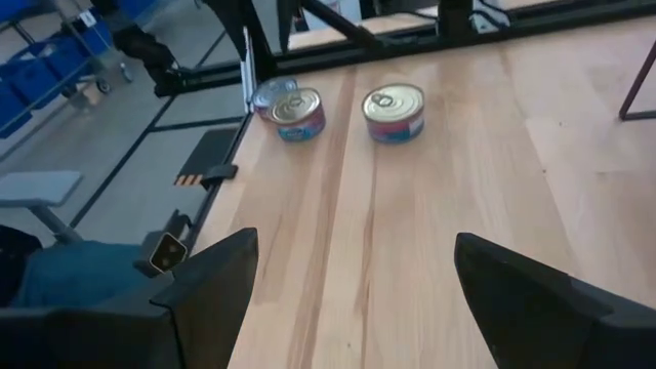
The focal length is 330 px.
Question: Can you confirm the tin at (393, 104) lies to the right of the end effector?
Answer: yes

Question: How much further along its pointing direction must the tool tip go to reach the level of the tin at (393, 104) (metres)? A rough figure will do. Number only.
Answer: 0.36

